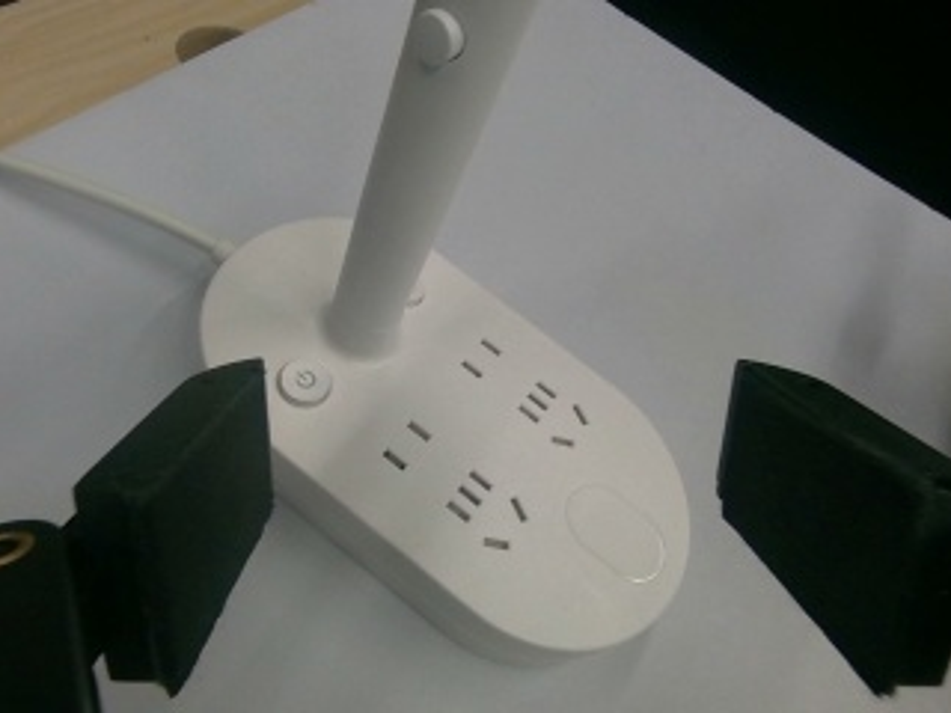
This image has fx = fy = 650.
If a divider were set up midway between the small button @ (613, 530) and the round button @ (438, 31), which compartment would the small button @ (613, 530) end up in, from the camera's view: left or right? Right
If the round button @ (438, 31) started tipping sideways toward the small button @ (613, 530), which side of the round button @ (438, 31), left or right as the camera sees it, would need a brace? Right
If the rule is 'grab the round button @ (438, 31) unless it is closer to the camera than the power strip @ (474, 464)', should the round button @ (438, 31) be grabbed? No
In a top-to-bottom list of what's in the photo, would the power strip be placed after the round button @ (438, 31)? Yes
